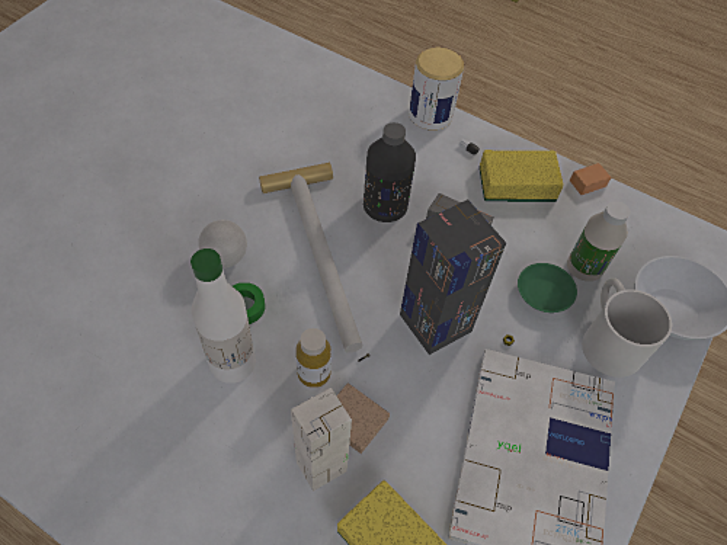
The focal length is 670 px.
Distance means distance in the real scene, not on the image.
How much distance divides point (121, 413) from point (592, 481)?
57.3cm

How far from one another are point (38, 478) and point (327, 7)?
2354 millimetres

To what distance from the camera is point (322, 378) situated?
2.722 ft

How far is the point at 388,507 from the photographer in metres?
0.735

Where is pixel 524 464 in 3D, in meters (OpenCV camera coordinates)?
(0.190, 0.227, 0.788)

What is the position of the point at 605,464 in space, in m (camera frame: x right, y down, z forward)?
(0.287, 0.228, 0.793)

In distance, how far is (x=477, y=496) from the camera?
0.763m

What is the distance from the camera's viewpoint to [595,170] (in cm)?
104.7

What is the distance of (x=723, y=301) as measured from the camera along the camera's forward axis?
2.996ft

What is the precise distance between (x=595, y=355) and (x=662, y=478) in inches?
40.98

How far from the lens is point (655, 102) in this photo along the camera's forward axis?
2.488 m

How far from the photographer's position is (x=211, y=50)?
119.8 centimetres

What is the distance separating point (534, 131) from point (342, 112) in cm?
141.9

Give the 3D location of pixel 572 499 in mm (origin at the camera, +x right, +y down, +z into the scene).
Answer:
(240, 262, 767)

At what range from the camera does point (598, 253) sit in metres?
0.905

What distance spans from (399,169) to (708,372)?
54.90 inches

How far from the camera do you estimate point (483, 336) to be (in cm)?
90.0
